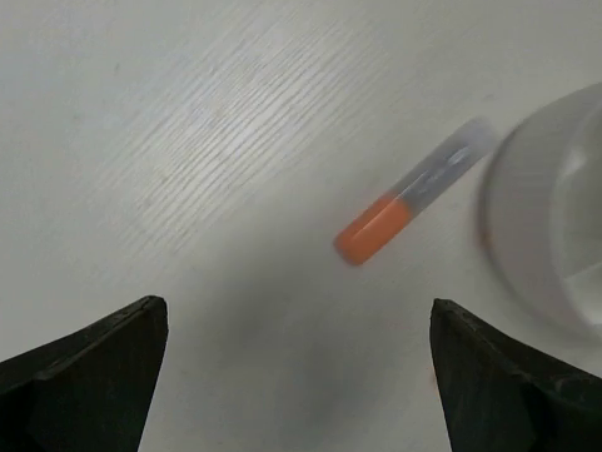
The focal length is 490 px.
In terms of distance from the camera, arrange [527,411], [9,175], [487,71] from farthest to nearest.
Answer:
1. [487,71]
2. [9,175]
3. [527,411]

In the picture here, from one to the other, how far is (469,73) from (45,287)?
29.2cm

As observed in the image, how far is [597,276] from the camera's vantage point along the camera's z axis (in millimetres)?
308

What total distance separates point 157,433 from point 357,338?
14.2 centimetres

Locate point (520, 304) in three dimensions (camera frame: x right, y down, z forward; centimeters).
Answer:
(14.7, 5.3, 32.3)

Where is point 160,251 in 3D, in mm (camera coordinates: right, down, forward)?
(-85, 16, 301)

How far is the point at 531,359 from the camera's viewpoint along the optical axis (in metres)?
0.091

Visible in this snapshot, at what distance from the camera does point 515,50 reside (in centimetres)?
31.2

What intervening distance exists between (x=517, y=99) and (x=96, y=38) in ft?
0.848

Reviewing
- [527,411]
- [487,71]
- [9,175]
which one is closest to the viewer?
[527,411]

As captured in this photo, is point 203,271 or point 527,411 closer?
point 527,411

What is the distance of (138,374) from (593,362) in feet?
1.069

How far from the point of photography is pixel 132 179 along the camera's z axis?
0.973ft

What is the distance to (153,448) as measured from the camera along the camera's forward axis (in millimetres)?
308

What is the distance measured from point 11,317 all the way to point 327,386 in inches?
7.82

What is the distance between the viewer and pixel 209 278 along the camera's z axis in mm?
304

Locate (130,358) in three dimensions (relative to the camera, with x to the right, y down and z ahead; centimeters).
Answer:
(-4.3, 3.4, 12.3)

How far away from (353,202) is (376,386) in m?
0.122

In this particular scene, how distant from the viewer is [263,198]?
11.97 inches

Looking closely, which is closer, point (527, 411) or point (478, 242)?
point (527, 411)

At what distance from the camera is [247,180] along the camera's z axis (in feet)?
0.993

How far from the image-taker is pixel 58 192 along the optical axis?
29.3 centimetres
